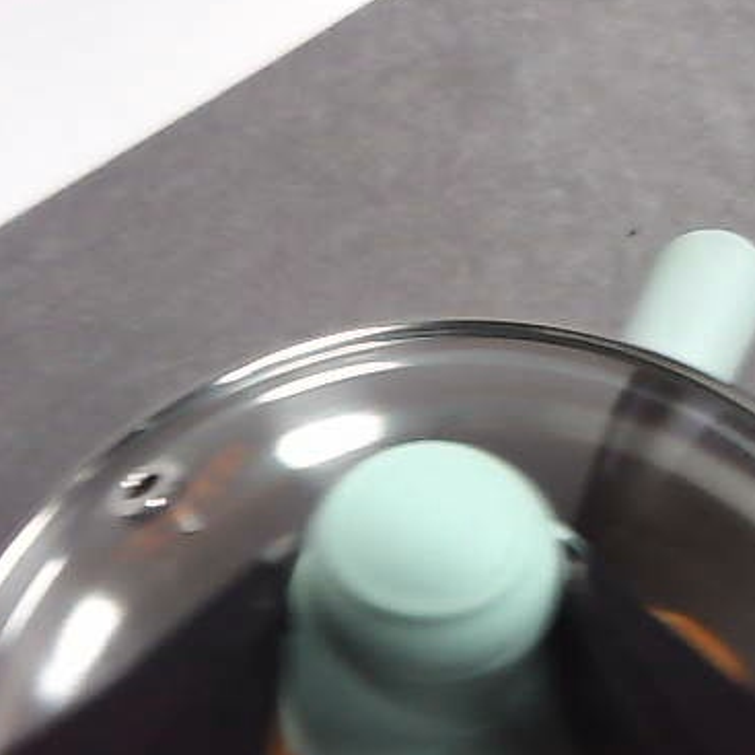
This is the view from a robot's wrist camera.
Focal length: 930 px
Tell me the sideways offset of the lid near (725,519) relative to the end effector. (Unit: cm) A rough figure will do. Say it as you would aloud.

Six centimetres to the right

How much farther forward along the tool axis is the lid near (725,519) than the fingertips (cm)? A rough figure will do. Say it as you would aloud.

Five centimetres

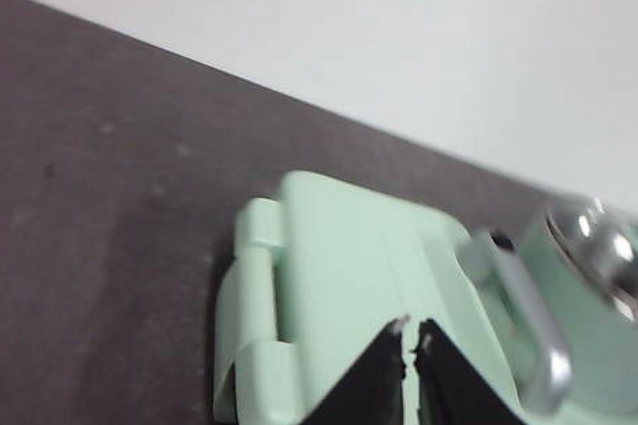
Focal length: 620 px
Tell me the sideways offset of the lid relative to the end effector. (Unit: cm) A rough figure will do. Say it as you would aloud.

Sixteen centimetres to the right

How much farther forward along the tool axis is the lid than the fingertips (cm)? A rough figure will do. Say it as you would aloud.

Thirty-one centimetres

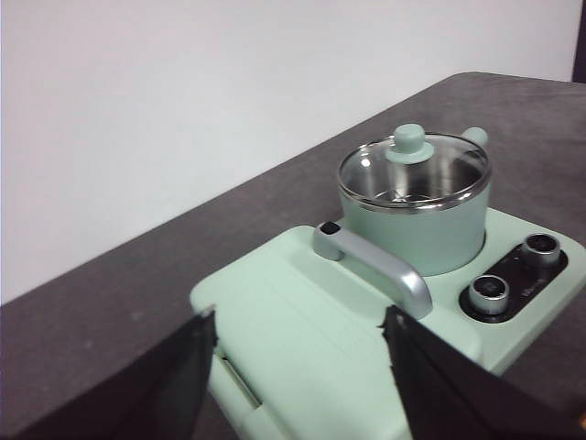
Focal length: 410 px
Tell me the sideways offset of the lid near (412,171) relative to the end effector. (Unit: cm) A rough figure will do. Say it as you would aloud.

Twelve centimetres to the right

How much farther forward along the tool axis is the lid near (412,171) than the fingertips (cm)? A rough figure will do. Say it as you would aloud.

Thirty-two centimetres

